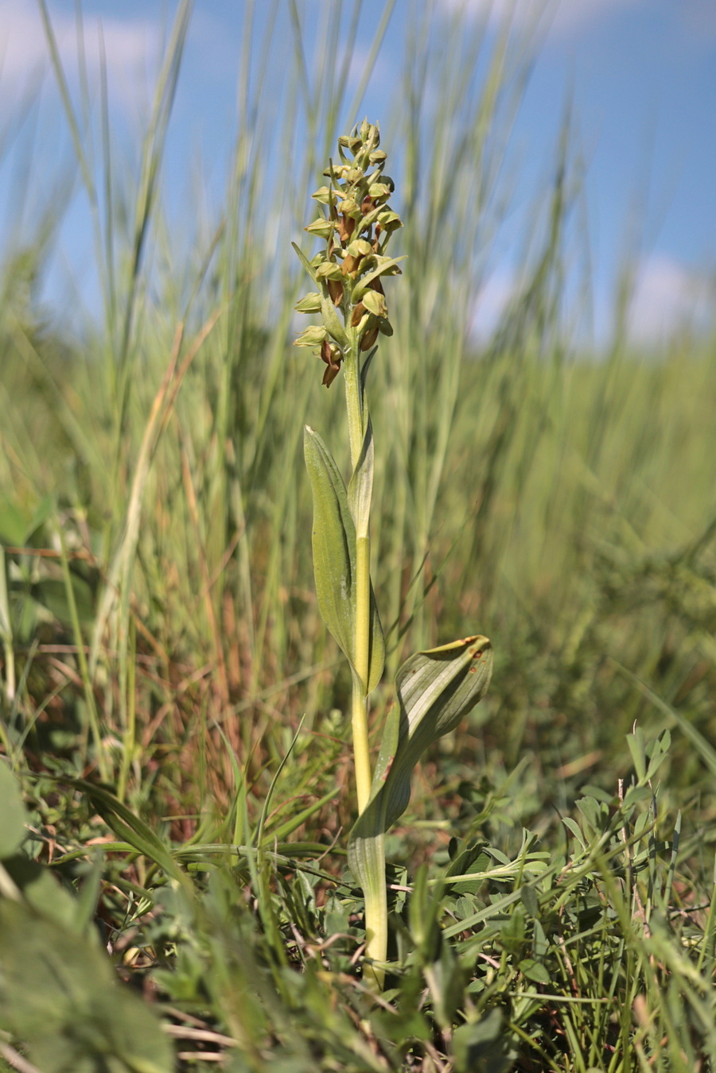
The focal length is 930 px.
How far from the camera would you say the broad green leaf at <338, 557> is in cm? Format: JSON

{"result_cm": 21.4}

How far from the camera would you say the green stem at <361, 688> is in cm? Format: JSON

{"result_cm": 21.1}

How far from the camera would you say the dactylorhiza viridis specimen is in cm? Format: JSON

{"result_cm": 21.8}

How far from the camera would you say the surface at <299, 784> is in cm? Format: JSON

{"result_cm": 28.2}

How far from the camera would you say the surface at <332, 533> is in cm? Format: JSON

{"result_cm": 21.4}

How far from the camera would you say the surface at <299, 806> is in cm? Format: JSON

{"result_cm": 28.7}

